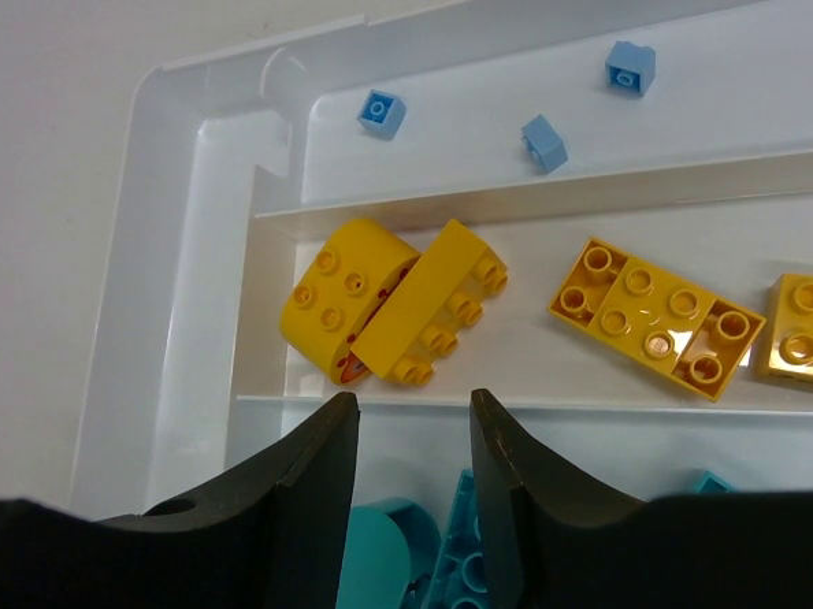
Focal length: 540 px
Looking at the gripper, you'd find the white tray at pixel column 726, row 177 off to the right in this shot.
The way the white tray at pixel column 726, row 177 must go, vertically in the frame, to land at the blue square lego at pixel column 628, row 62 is up.
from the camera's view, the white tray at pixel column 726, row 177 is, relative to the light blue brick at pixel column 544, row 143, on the right.
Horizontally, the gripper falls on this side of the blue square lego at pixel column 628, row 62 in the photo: left
